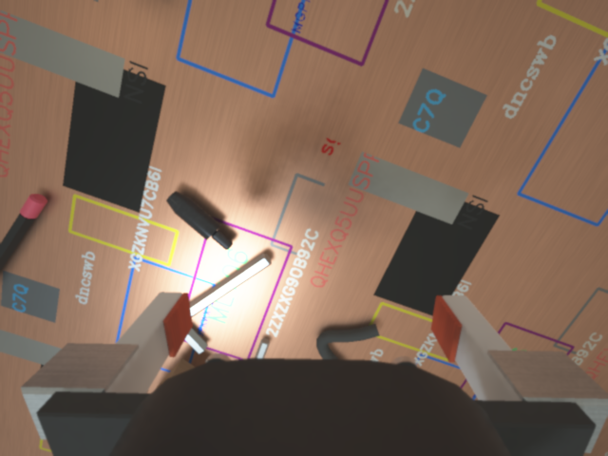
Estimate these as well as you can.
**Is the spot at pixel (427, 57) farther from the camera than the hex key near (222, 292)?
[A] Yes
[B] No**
[B] No

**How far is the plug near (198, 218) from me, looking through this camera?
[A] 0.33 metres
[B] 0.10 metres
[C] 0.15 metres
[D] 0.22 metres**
[C] 0.15 metres

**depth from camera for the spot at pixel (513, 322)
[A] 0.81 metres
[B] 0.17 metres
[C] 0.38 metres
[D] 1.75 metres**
[B] 0.17 metres

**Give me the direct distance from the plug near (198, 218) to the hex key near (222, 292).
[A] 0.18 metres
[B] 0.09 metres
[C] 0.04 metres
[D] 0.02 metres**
[C] 0.04 metres

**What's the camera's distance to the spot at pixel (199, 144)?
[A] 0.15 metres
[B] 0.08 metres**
[A] 0.15 metres

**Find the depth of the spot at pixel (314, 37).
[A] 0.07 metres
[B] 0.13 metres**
[B] 0.13 metres

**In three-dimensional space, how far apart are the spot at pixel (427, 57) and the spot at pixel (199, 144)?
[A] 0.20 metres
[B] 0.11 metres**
[B] 0.11 metres

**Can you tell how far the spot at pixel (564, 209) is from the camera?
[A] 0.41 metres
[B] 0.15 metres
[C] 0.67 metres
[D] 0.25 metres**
[B] 0.15 metres

